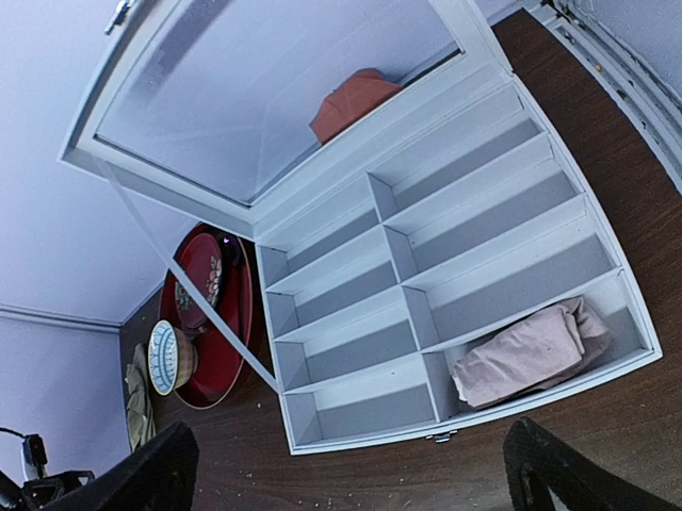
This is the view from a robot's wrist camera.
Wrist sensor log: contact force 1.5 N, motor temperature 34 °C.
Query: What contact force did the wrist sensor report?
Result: The wrist sensor reported a contact force of 1.5 N.
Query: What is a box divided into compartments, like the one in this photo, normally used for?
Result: Storing and sorting small items
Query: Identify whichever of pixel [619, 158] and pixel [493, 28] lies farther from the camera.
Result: Pixel [493, 28]
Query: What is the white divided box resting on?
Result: The white divided box is resting on a dark brown wooden surface.
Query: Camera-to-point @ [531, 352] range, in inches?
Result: 8.7 in
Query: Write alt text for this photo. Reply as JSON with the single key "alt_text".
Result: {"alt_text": "Robot camera view of an open compartment box with a folded pale cloth in one section, near a red tray and a patterned bowl."}
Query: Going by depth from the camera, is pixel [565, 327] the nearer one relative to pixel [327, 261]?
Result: Yep
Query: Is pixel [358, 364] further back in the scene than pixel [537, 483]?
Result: Yep
